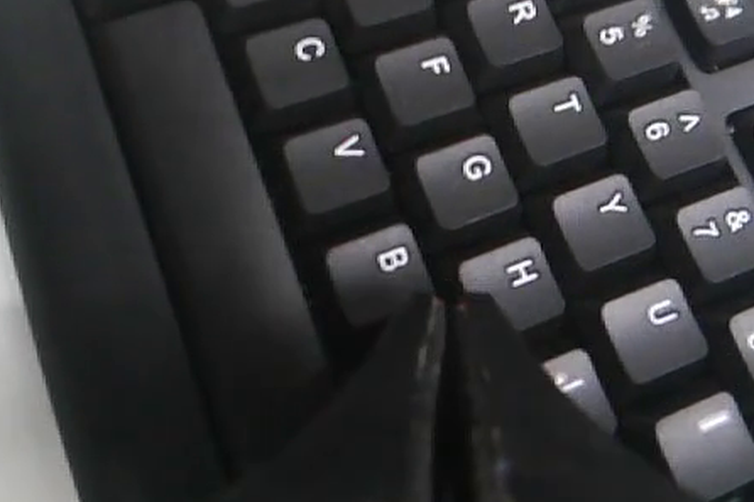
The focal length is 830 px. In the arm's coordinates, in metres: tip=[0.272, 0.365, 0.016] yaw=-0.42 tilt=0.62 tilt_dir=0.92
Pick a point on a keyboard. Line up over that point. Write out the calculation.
Keyboard: at (322, 60)
Spot straight below the gripper: (438, 397)
Gap right in the image ≈ -0.020 m
Gap up in the image ≈ 0.054 m
Image right, in the arm's axes = (cos(yaw), sin(yaw)) = (cos(-0.42), sin(-0.42)) = (0.913, -0.408)
Image up, in the arm's axes = (-sin(yaw), cos(yaw)) = (0.408, 0.913)
Move = gap right × image right + gap up × image up = -0.020 × (0.913, -0.408) + 0.054 × (0.408, 0.913) = (0.004, 0.057) m
Target = tip + move = (0.272, 0.365) + (0.004, 0.057) = (0.276, 0.422) m
Length of the move = √(0.004² + 0.057²) = 0.057 m
Lined up before the move (within 0.02 m)? 0.057 ≥ 0.02, so no
